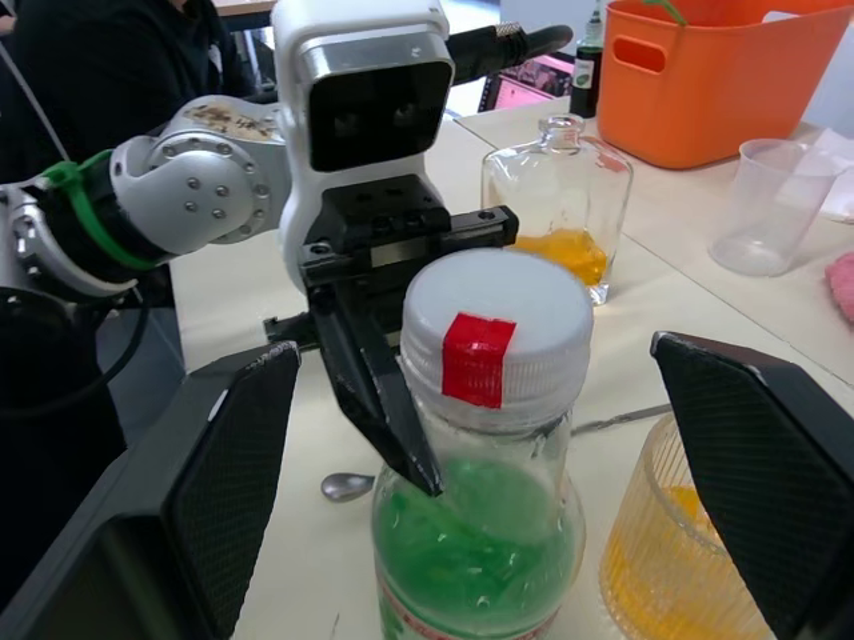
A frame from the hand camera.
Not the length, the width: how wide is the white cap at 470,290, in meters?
0.033 m

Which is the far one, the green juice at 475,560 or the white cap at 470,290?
The green juice

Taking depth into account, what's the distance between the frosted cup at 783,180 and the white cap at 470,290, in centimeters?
40.1 cm

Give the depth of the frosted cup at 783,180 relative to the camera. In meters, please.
0.387 m

